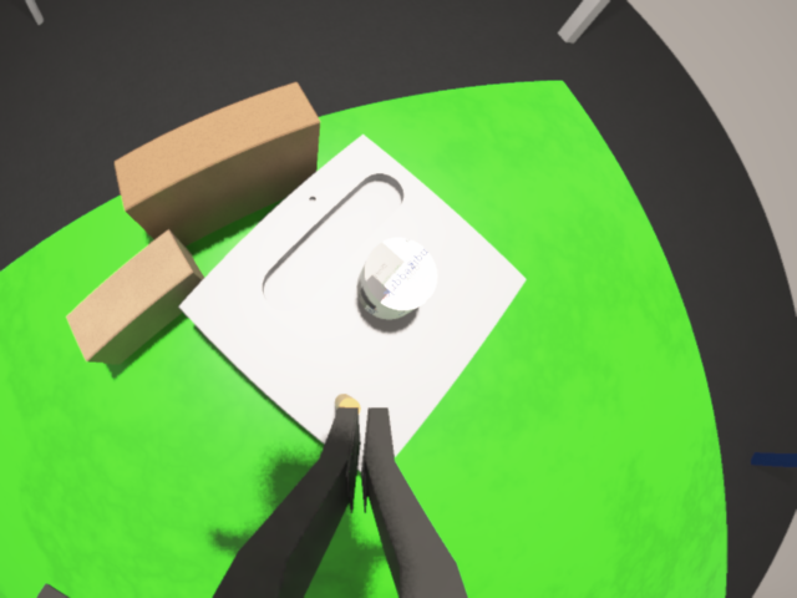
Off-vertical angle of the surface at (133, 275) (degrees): 90
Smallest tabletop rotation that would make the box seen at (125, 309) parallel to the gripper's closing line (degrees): 39
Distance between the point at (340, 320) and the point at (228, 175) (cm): 10.2
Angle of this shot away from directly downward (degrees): 18
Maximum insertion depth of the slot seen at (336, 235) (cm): 0.8
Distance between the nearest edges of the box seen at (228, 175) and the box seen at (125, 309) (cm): 0.6
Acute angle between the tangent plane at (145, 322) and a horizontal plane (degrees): 90
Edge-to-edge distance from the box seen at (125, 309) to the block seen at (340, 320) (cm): 0.4
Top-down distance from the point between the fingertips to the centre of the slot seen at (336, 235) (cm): 9.5
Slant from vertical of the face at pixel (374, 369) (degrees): 90
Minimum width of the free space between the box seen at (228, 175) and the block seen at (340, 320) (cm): 0.6
